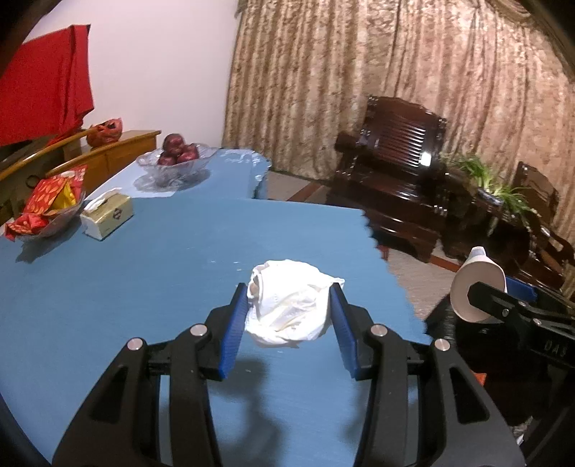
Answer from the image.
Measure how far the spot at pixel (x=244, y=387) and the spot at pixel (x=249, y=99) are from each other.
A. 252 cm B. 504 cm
A. 252 cm
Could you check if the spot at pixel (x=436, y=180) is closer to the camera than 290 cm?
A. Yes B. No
A. Yes
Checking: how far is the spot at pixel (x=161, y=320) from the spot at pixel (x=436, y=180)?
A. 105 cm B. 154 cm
B. 154 cm
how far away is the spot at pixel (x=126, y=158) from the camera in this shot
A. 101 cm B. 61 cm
A. 101 cm
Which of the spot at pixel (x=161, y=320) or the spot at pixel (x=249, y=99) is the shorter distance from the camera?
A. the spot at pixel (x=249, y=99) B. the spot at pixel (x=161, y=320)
B. the spot at pixel (x=161, y=320)
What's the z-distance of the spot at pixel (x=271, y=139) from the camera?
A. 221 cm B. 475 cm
A. 221 cm
